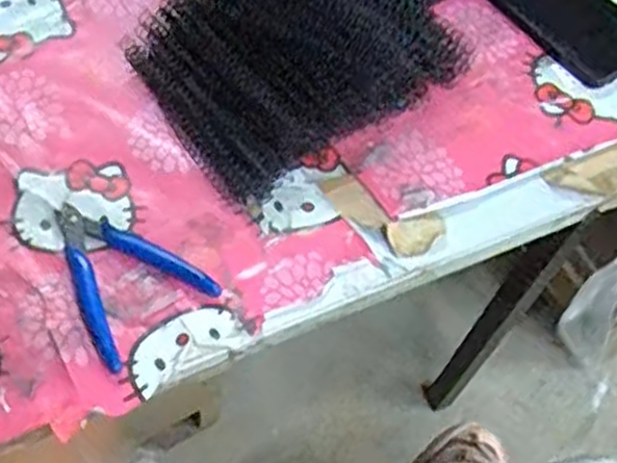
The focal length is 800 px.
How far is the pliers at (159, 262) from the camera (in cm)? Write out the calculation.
Opposite edges: (55, 212), (221, 294)
Physical span across the line of sight ≈ 12.1 cm
Span in the image = sqrt((221 - 55)^2 + (294 - 212)^2) = 185 px
Depth = focal length * physical span / span in the image = 800 * 12.1 / 185 = 52.3 cm
